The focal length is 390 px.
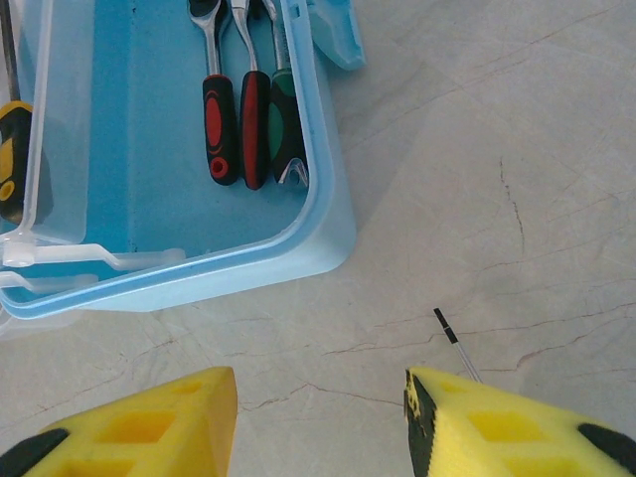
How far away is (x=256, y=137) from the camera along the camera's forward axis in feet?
0.658

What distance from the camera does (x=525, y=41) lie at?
0.187 metres

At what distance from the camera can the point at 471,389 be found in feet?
0.250

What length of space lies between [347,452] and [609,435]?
12.8 cm

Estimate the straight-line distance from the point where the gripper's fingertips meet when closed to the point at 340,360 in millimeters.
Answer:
89

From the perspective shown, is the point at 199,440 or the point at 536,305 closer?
the point at 199,440

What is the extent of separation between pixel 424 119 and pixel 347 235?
0.073 meters

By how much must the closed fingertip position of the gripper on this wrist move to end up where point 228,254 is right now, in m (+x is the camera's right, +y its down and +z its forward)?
(-0.030, -0.030, 0.036)

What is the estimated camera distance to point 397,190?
7.49 inches

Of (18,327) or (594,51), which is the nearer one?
(594,51)

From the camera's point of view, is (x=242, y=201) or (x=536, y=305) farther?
(x=242, y=201)

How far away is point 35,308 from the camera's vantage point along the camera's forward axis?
0.154 metres

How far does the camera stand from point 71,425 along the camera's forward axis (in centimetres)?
6.4

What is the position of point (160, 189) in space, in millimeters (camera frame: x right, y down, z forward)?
(-94, -31, 239)

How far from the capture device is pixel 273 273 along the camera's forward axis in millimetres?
171

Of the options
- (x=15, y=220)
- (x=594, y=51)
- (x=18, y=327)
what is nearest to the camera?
(x=15, y=220)

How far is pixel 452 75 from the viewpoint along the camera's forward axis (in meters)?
0.195

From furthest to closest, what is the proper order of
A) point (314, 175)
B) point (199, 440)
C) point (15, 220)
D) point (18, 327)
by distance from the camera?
1. point (18, 327)
2. point (15, 220)
3. point (314, 175)
4. point (199, 440)

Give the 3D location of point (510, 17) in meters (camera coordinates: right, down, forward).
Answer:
(0.098, -0.111, 0.192)

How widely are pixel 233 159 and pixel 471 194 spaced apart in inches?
4.80

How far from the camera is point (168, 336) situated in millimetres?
214

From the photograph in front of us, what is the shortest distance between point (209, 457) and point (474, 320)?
0.418ft

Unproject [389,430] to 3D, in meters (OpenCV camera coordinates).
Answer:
(0.032, 0.081, 0.165)

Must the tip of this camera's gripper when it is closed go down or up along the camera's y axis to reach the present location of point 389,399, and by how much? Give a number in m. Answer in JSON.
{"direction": "down", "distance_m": 0.034}

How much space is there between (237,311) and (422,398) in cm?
14.1

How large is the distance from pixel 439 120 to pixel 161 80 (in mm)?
186

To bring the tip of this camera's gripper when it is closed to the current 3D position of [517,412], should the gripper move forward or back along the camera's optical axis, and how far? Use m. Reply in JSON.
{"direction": "back", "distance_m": 0.025}
